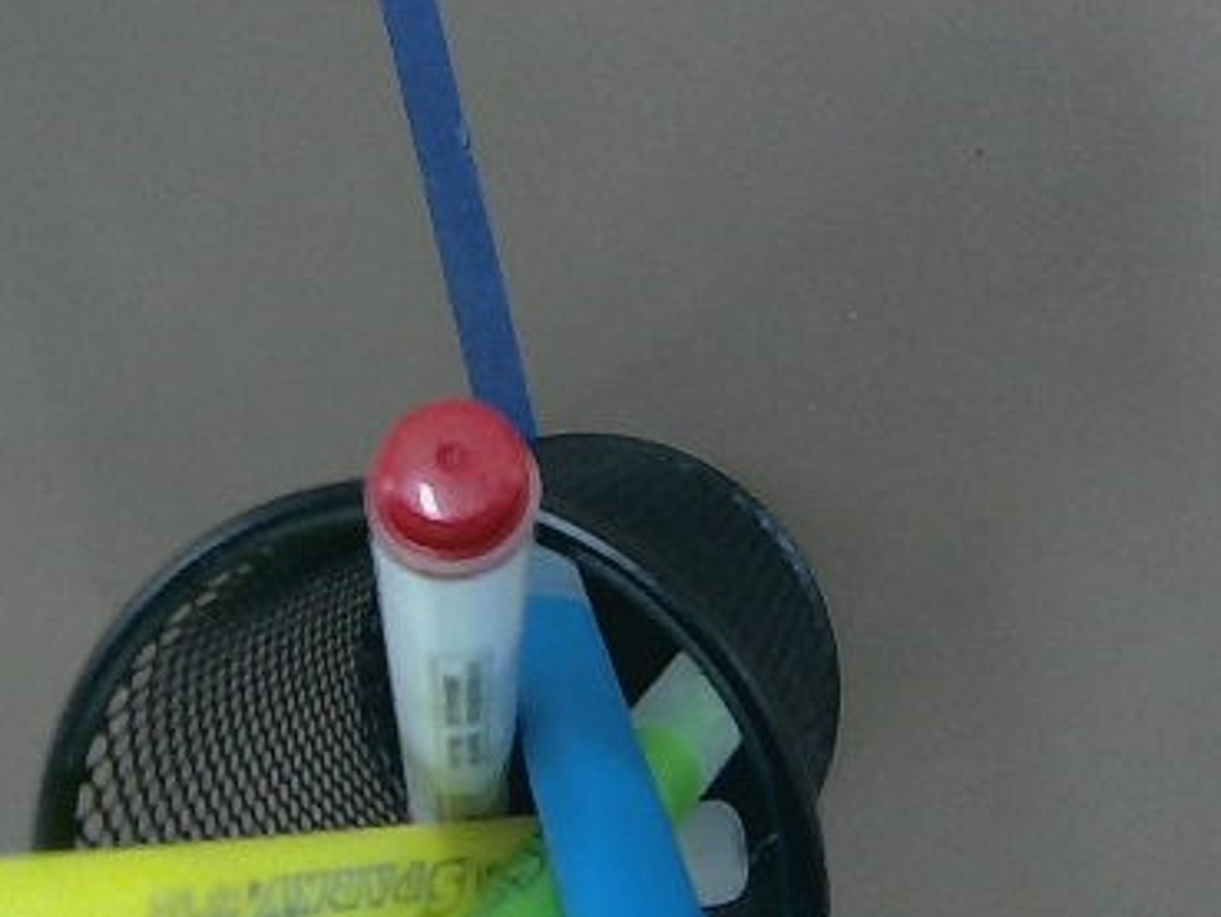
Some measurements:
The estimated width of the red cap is 0.6in.
